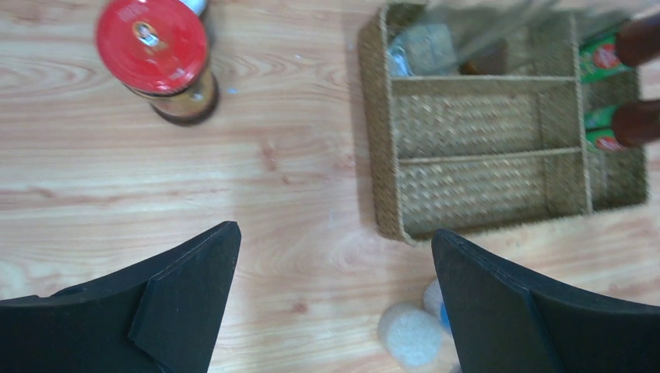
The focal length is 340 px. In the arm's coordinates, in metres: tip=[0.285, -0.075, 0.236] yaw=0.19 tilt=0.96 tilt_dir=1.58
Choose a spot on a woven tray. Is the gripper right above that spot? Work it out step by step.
Woven tray: at (486, 186)
Going straight down, the gripper lands at: (286, 219)
Error right in the picture ≈ 0.256 m
Error up in the picture ≈ 0.044 m
Picture right, in the arm's axes = (cos(yaw), sin(yaw)) = (cos(0.19), sin(0.19)) = (0.982, 0.189)
Picture up, in the arm's axes = (-sin(yaw), cos(yaw)) = (-0.189, 0.982)
Move = error right * picture right + error up * picture up = 0.256 * (0.982, 0.189) + 0.044 * (-0.189, 0.982) = (0.243, 0.092) m
Target = tip + move = (0.285, -0.075) + (0.243, 0.092) = (0.528, 0.017) m
Distance to move = sqrt(0.243^2 + 0.092^2) = 0.260 m
Lined up (within 0.02 m)? 0.260 >= 0.02, so no
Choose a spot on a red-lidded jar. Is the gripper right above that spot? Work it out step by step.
Red-lidded jar: at (152, 42)
Going straight down, the gripper lands at: (286, 219)
Error right in the picture ≈ -0.102 m
Error up in the picture ≈ 0.115 m
Picture right, in the arm's axes = (cos(yaw), sin(yaw)) = (cos(0.19), sin(0.19)) = (0.982, 0.189)
Picture up, in the arm's axes = (-sin(yaw), cos(yaw)) = (-0.189, 0.982)
Move = error right * picture right + error up * picture up = -0.102 * (0.982, 0.189) + 0.115 * (-0.189, 0.982) = (-0.122, 0.094) m
Target = tip + move = (0.285, -0.075) + (-0.122, 0.094) = (0.163, 0.019) m
Distance to move = sqrt((-0.122)^2 + 0.094^2) = 0.154 m
Lined up (within 0.02 m)? 0.154 >= 0.02, so no
